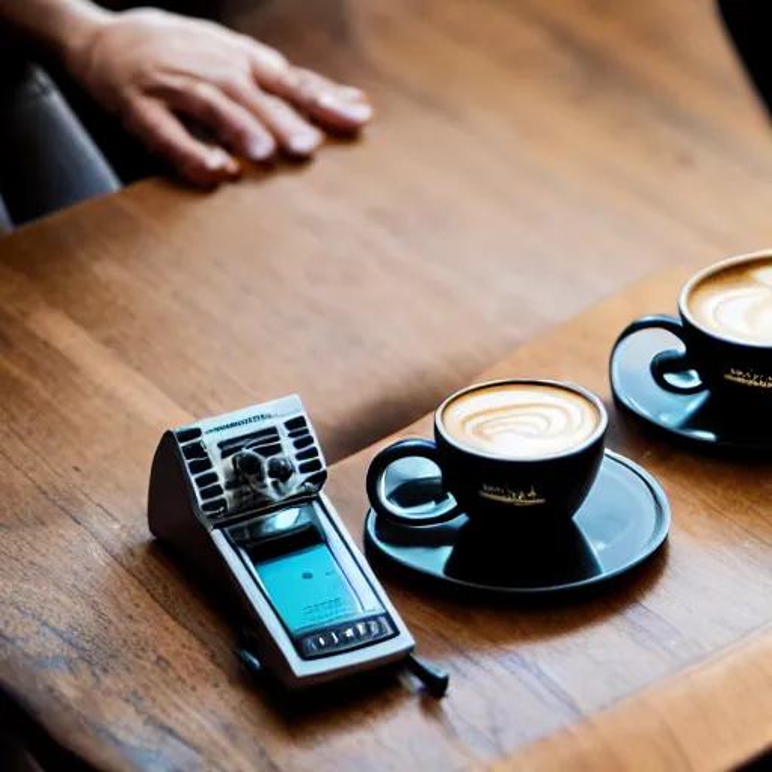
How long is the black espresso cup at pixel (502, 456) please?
11.7 centimetres
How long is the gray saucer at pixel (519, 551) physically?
14.3 centimetres
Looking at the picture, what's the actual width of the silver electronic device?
6.6 centimetres
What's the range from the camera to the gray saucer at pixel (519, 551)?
100.6 centimetres
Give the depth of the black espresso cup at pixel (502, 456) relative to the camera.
98.2 centimetres
